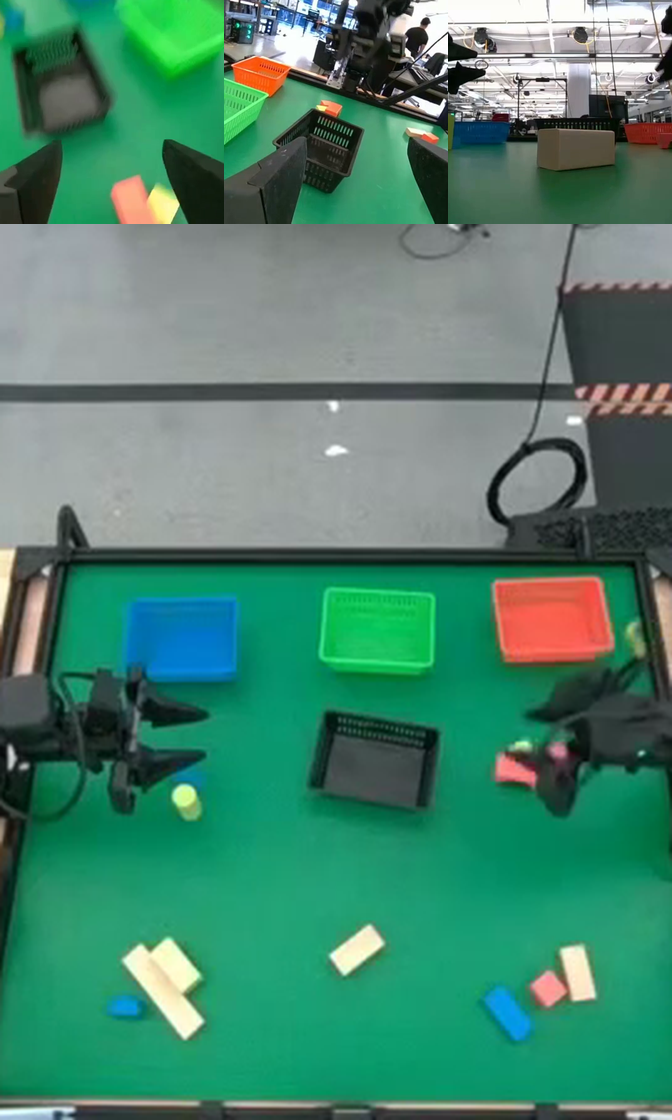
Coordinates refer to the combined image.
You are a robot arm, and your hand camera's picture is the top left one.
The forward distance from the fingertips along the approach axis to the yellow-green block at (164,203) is 5.5 cm.
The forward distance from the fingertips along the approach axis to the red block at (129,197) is 6.0 cm.
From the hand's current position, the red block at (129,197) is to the right.
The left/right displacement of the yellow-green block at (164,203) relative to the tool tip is 6.0 cm to the right.
